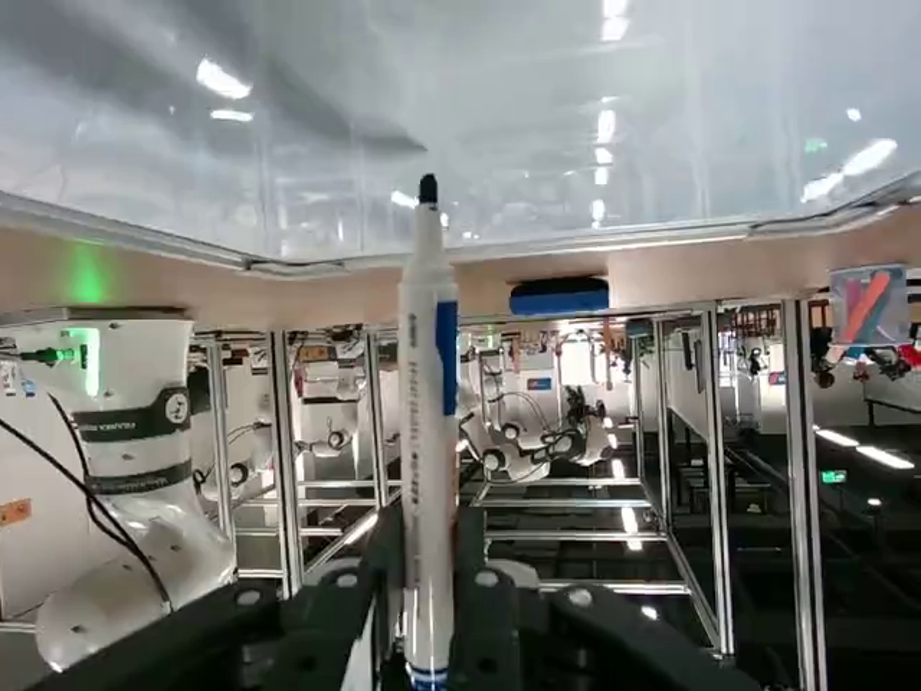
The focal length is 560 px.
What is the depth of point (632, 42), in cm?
9.2
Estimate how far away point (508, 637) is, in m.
0.08
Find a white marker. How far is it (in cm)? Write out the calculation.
Position in the image: (426, 288)
Edges: (400, 432), (456, 432)
Span in the image = 456 - 400 = 56 px
True span ~ 1.4 cm
Distance = focal length * true span / span in the image = 560 * 1.4 / 56 = 14.0 cm
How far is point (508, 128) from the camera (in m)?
0.13
